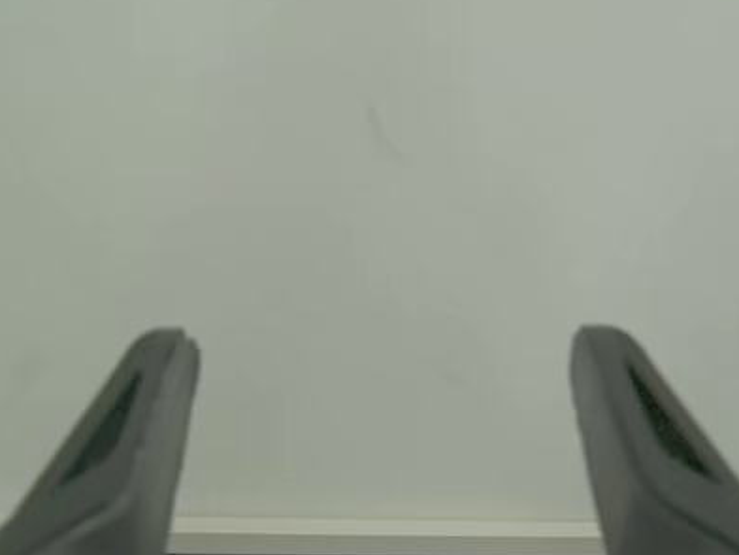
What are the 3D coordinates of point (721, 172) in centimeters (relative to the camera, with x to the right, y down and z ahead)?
(21.3, -6.3, 55.7)

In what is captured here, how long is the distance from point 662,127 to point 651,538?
0.491m

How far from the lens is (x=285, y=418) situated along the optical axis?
2.023ft

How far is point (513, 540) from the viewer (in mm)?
679

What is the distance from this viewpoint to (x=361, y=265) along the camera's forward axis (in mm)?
564

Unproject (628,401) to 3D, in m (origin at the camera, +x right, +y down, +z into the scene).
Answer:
(0.026, 0.013, 0.093)

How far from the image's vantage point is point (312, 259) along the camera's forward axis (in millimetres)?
559

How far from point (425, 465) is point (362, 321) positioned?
13.0 centimetres

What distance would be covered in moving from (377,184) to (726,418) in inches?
12.46

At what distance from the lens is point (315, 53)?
1.630 ft

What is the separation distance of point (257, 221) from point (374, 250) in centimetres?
7.3

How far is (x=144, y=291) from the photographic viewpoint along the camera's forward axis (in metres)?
0.558

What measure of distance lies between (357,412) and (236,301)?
0.390 feet

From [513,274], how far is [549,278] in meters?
0.024

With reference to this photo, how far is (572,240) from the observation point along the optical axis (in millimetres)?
570

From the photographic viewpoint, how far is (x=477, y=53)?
1.659ft

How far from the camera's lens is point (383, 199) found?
54.3 cm

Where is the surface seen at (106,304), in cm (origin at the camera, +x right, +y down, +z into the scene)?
(-16.0, 1.7, 56.0)
